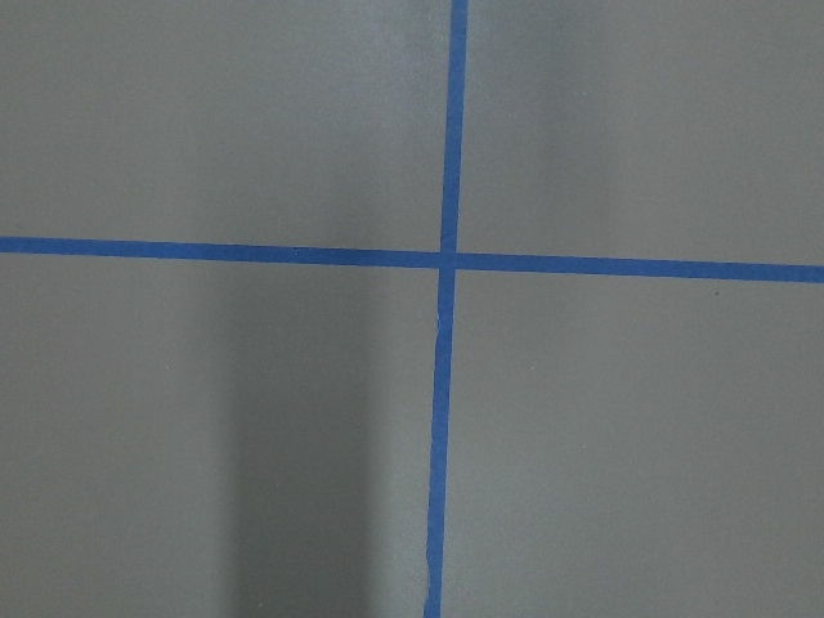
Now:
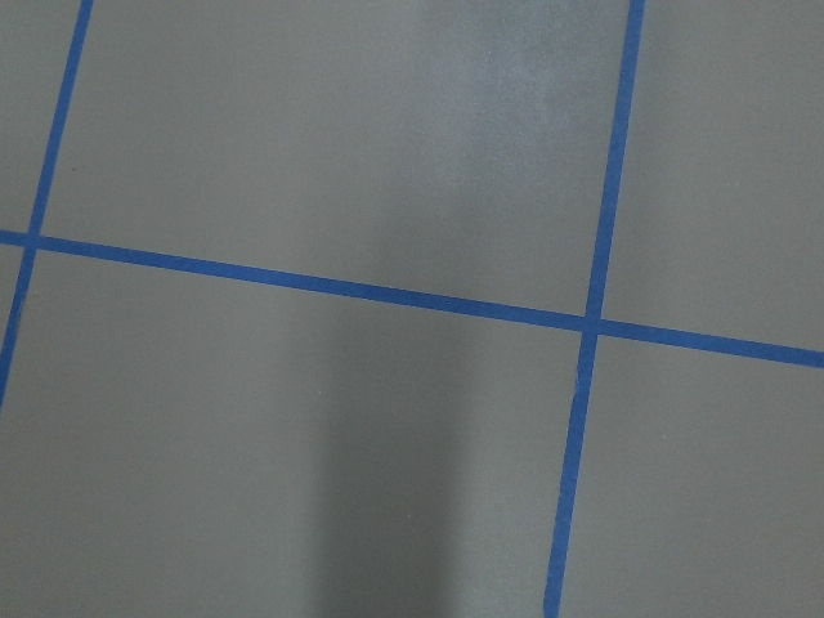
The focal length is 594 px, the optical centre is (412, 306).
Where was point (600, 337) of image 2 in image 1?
[457, 272]
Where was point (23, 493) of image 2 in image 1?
out of view
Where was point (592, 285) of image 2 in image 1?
[445, 218]
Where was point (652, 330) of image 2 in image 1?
[510, 258]
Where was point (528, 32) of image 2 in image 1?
out of view
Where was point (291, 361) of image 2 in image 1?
[133, 336]
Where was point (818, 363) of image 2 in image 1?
[679, 274]
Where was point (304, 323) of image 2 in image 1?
[142, 293]
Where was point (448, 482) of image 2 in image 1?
[316, 442]
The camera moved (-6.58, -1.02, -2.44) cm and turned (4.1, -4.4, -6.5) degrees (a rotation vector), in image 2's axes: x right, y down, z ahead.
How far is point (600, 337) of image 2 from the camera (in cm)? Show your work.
In image 1: (457, 272)
Lens distortion: small
Without the rotation = (457, 272) rotated by (-4.1, 4.4, 6.5) degrees = (504, 322)
Disparity in x = 504 - 600 = -96 px
Pixels from centre = 504 - 412 = 92 px
Depth = (focal length * move right - pixels from centre * move ahead) / disparity = (594 * (-6.58) - 92 * (-2.44)) / (-96) = (-3908.52 - (-224.48)) / (-96) = -3684.04 / (-96) = 38.4 cm
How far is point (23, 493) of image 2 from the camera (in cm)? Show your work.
In image 1: out of view, so can't triangulate
Estimated depth: about 42.1 cm
